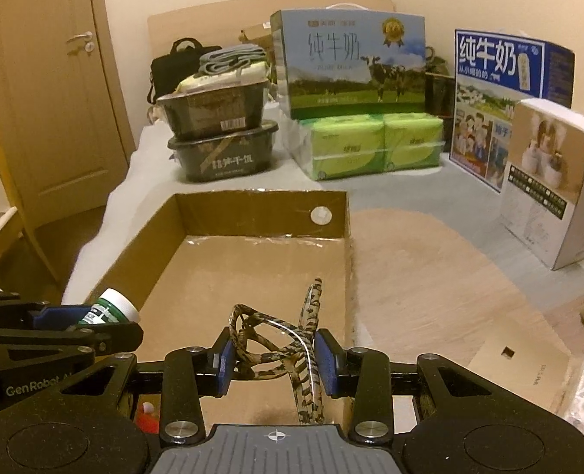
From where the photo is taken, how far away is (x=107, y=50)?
1258 millimetres

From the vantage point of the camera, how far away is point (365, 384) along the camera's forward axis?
0.074 metres

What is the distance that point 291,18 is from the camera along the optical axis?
443 mm

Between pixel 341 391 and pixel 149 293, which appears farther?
pixel 149 293

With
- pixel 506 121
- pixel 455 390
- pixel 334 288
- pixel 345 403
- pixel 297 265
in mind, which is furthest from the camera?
pixel 506 121

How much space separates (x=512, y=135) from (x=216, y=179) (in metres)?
0.497

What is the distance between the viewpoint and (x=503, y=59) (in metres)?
0.379

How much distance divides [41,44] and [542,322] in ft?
6.890

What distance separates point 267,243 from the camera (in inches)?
15.39

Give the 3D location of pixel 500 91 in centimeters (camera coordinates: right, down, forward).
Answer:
(34.4, -24.5, 41.4)

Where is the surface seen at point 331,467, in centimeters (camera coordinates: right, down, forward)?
(0.7, 3.9, 4.5)

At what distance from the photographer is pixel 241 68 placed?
1.068 metres

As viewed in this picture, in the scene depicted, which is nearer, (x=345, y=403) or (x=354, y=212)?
(x=345, y=403)

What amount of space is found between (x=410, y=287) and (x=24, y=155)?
205.5cm

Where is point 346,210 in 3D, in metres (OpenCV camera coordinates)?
(0.059, -0.029, 0.346)

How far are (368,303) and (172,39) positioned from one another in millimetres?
1561

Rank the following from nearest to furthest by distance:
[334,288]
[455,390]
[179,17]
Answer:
1. [455,390]
2. [334,288]
3. [179,17]

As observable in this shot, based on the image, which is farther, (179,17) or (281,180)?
(179,17)

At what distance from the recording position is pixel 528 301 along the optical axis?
0.280 meters

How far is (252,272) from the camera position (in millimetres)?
348

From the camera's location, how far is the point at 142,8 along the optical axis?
46.97 inches

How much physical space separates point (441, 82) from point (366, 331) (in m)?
0.558

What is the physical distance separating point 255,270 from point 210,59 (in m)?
1.029
